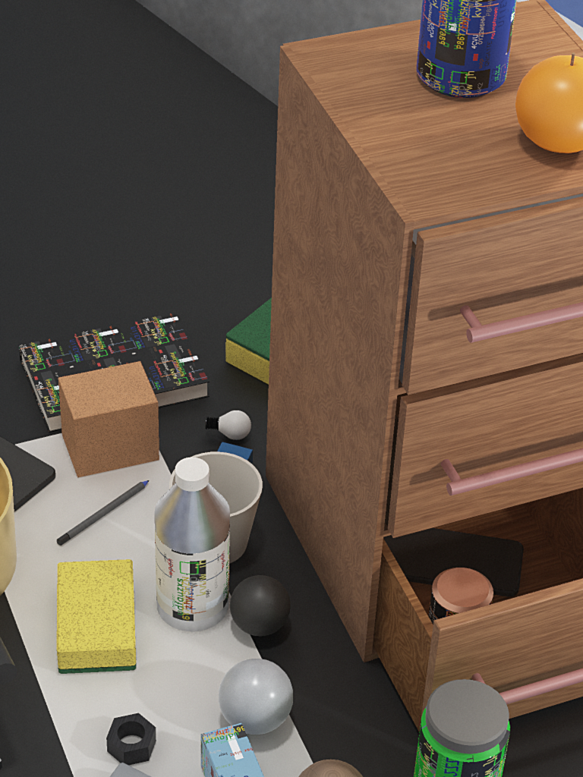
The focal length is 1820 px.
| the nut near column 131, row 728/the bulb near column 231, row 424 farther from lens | The bulb |
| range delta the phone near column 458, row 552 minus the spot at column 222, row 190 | -0.46m |
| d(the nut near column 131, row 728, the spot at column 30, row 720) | 0.09m |
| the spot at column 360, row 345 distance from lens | 1.50m |
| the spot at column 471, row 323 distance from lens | 1.40m |
